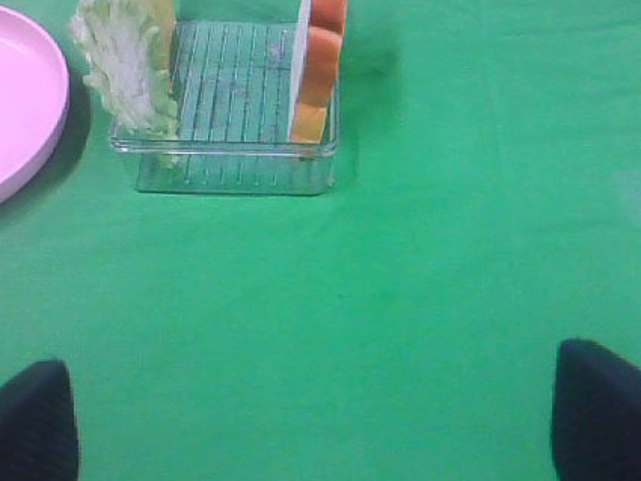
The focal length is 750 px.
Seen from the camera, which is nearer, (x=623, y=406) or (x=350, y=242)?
(x=623, y=406)

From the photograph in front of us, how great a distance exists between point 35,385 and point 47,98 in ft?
1.401

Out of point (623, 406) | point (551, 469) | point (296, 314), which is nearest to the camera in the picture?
point (623, 406)

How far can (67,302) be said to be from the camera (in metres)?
0.409

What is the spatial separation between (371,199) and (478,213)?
0.065 metres

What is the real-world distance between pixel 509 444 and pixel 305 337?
113 mm

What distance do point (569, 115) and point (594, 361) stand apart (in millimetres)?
434

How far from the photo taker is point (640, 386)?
10.2 centimetres

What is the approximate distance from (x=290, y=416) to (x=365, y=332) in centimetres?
6.2

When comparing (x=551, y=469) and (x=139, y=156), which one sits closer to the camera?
(x=551, y=469)

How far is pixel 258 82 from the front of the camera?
0.524 metres

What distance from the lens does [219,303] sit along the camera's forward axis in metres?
0.412

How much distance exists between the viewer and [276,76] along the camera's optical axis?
529 mm

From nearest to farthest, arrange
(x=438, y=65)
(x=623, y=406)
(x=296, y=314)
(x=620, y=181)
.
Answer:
(x=623, y=406)
(x=296, y=314)
(x=620, y=181)
(x=438, y=65)

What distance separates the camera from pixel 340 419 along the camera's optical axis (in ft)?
1.225

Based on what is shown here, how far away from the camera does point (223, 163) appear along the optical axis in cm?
44.5

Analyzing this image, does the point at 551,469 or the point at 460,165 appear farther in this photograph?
the point at 460,165

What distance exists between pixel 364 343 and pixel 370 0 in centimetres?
30.8

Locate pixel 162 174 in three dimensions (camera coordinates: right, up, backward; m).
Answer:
(-0.096, 0.040, -0.452)

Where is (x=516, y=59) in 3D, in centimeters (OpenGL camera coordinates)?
(14.2, 13.2, -54.7)

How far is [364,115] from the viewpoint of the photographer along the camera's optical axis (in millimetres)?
507

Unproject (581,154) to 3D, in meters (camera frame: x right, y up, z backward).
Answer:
(0.168, 0.056, -0.490)

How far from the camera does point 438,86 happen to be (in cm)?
52.7
